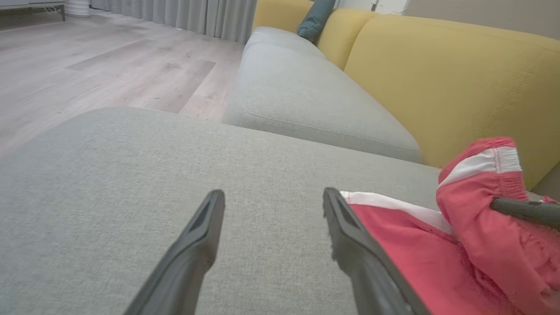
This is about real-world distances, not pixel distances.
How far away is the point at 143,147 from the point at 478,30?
0.93 metres

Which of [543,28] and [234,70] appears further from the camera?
[234,70]

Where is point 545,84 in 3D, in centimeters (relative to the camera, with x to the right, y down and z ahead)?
(58.7, -16.2, 54.6)

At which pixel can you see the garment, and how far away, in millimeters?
(456, 256), 217 millimeters

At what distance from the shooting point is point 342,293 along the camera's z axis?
20.2 cm

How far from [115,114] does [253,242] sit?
32.9cm

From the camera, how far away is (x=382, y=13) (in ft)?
6.38

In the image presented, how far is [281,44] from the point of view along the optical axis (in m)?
1.60

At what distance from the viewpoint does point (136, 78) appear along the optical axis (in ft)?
4.92

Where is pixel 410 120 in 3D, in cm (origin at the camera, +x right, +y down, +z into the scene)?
(43.7, -12.3, 85.3)

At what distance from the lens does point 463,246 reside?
22.3cm

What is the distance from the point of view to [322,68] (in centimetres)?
121.2

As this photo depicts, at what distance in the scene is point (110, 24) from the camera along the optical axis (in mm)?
2581

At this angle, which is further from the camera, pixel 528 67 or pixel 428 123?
pixel 428 123

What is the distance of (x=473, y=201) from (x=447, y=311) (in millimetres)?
90

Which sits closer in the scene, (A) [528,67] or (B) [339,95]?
(A) [528,67]

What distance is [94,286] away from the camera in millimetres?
162

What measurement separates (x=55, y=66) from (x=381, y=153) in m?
1.76
